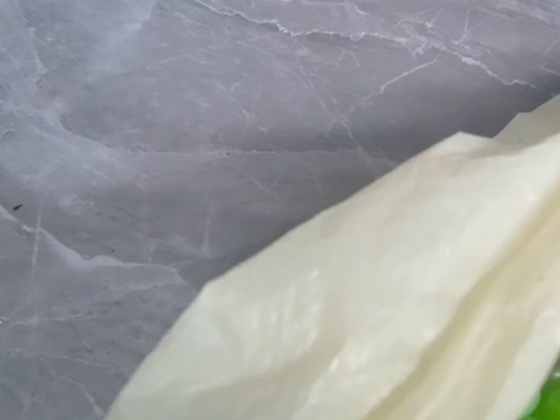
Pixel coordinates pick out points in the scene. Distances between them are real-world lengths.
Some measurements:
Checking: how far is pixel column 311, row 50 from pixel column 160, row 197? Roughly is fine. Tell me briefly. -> approx 0.11 m
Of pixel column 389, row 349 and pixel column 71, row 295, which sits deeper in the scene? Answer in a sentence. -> Pixel column 71, row 295 is more distant.
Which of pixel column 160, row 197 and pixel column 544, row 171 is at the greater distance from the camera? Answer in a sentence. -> Pixel column 160, row 197 is the farther one.
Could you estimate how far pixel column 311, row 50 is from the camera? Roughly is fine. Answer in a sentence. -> It's roughly 0.29 m from the lens.
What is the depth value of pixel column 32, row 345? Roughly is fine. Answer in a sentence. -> That's 0.21 m.
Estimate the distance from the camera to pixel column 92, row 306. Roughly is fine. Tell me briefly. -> Close to 0.22 m.
